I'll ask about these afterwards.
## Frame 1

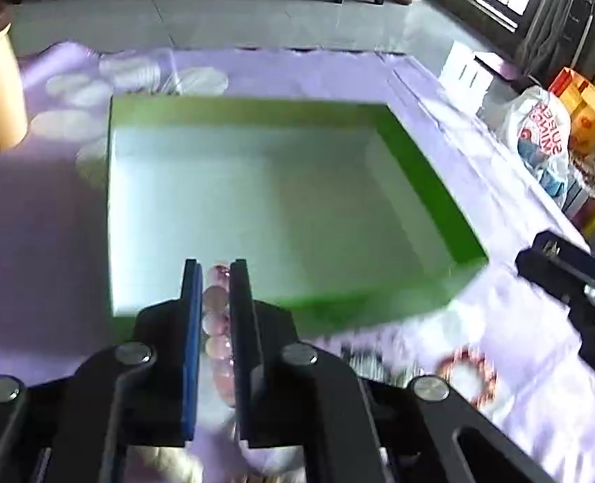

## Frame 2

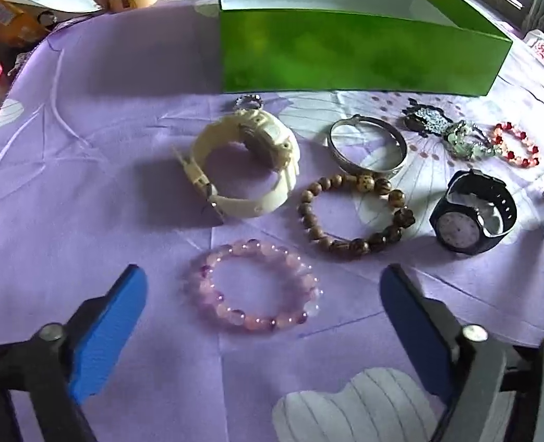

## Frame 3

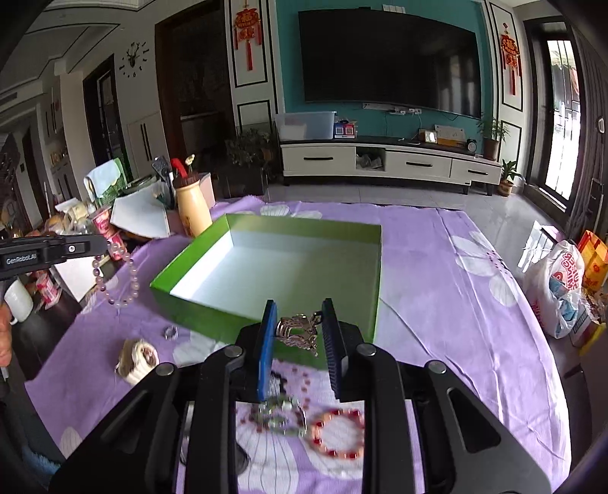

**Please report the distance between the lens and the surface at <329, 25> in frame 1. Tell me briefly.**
That's 1.811 meters.

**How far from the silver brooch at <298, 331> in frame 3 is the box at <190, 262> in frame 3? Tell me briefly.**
Somewhere around 0.277 meters.

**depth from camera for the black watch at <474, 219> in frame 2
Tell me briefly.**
0.155 meters from the camera.

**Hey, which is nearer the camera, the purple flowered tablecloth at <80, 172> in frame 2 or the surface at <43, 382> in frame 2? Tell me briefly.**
the surface at <43, 382> in frame 2

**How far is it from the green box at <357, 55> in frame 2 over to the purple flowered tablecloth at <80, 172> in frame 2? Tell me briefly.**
The distance is about 0.222 meters.

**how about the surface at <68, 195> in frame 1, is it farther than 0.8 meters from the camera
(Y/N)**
N

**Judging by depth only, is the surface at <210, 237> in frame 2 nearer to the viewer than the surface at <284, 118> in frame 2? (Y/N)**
Y

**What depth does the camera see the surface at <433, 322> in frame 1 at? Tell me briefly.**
I'd say 0.358 meters.

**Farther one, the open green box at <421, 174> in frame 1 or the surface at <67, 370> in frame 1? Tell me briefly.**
The more distant is the open green box at <421, 174> in frame 1.

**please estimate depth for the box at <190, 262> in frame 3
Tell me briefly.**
0.333 meters from the camera.

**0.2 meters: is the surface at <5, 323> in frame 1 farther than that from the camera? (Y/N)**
Y

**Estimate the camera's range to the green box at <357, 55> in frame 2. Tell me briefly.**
0.218 meters, roughly.

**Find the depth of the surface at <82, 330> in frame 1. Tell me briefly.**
Around 0.265 meters.

